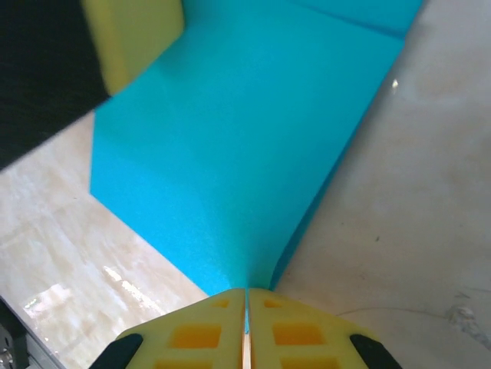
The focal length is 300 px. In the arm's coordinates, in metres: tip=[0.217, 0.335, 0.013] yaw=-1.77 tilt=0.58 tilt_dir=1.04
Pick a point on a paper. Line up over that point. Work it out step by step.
Paper: at (230, 138)
Where the gripper would land: (257, 291)
Gap right in the picture ~ -0.009 m
Gap up in the picture ~ 0.049 m
Picture right, in the arm's axes = (cos(yaw), sin(yaw)) = (cos(-1.77), sin(-1.77)) = (-0.198, -0.980)
Picture up, in the arm's axes = (-sin(yaw), cos(yaw)) = (0.980, -0.198)
Move = gap right * picture right + gap up * picture up = -0.009 * (-0.198, -0.980) + 0.049 * (0.980, -0.198) = (0.050, -0.001) m
Goal = tip + move = (0.217, 0.335) + (0.050, -0.001) = (0.267, 0.334) m
Length of the move = sqrt(0.050**2 + (-0.001)**2) = 0.050 m
Already lined up (within 0.02 m)? 0.050 >= 0.02, so no
